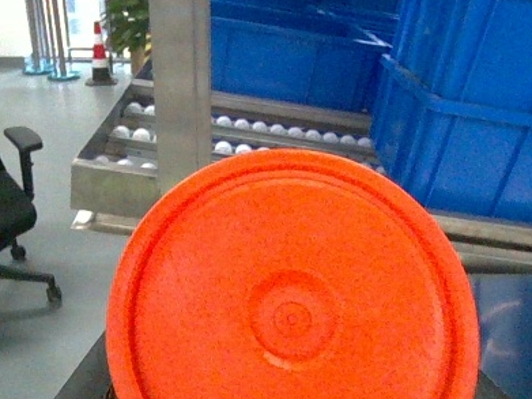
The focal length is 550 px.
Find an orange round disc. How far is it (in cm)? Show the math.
Position in the image: (293, 327)
Edge pixels: (108, 328), (478, 347)
Span in the image = sqrt((478 - 108)**2 + (347 - 328)**2) = 370 px
Real span ~ 4.5 cm
Depth = focal length * real span / span in the image = 550 * 4.5 / 370 = 6.7 cm
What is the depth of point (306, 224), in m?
0.069
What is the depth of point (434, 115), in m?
0.741
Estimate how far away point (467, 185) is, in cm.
78.5
